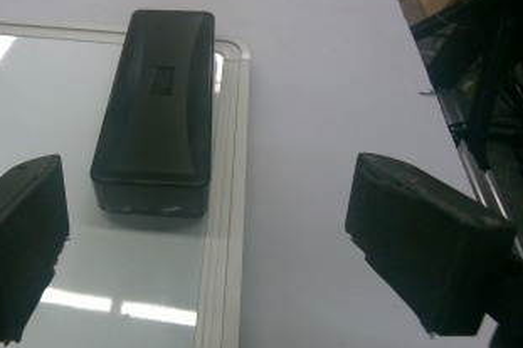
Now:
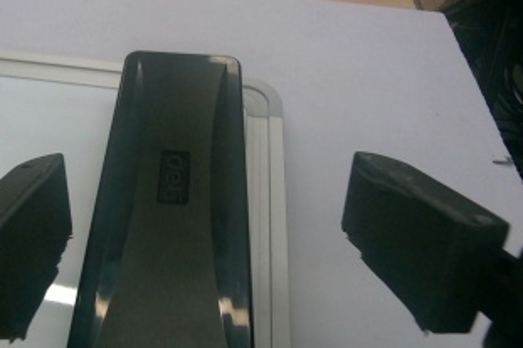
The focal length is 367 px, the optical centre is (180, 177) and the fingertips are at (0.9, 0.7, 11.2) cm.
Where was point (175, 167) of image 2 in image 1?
[164, 75]
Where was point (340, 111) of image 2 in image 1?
[300, 62]
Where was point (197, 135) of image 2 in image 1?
[180, 58]
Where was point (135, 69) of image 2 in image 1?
[137, 21]
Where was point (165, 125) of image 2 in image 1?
[158, 53]
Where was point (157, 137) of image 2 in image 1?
[151, 59]
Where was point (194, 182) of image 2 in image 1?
[176, 83]
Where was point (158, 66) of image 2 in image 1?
[154, 18]
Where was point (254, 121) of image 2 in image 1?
[229, 64]
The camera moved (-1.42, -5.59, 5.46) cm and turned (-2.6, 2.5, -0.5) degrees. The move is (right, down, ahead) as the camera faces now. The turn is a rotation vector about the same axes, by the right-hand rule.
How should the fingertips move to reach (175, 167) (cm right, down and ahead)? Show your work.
Match in image 1: (164, 75)
Lens distortion: small
Corrected for the turn = (164, 75) rotated by (2.6, -2.5, 0.5) degrees = (149, 56)
Disparity in y = 56 - 167 = -111 px
Pixels from centre = 56 - 177 = -121 px
Depth = (focal length · move down - pixels from centre · move ahead) / disparity = (367 · (-5.59) - (-121) · 5.46) / (-111) = (-2051.53 - (-660.66)) / (-111) = -1390.87 / (-111) = 12.5 cm
Right of the camera = (x - centre x) · depth / focal length = (175 - 180) · 12.5 / 367 = -0.2 cm
Down from the camera = (y - centre y) · depth / focal length = (167 - 177) · 12.5 / 367 = -0.3 cm
From the fingertips = (right, down, depth) - fingertips = (-0.2, -0.3, 12.5) - (0.9, 0.7, 11.2) = (-1.1, -1.0, 1.3) cm
Would the fingertips close on that exact spot? no
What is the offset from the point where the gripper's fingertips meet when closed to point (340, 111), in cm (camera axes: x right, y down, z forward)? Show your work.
Match in image 1: (300, 62)
Lens distortion: small
Corrected for the turn = (300, 62) rotated by (2.6, -2.5, 0.5) degrees = (285, 46)
Disparity in y = 46 - 111 = -65 px
Pixels from centre = 46 - 177 = -131 px
Depth = (focal length · move down - pixels from centre · move ahead) / disparity = (367 · (-5.59) - (-131) · 5.46) / (-65) = (-2051.53 - (-715.26)) / (-65) = -1336.27 / (-65) = 20.6 cm
Right of the camera = (x - centre x) · depth / focal length = (340 - 180) · 20.6 / 367 = 9.0 cm
Down from the camera = (y - centre y) · depth / focal length = (111 - 177) · 20.6 / 367 = -3.7 cm
From the fingertips = (right, down, depth) - fingertips = (9.0, -3.7, 20.6) - (0.9, 0.7, 11.2) = (8.1, -4.4, 9.4) cm
Would the fingertips close on that exact spot? no
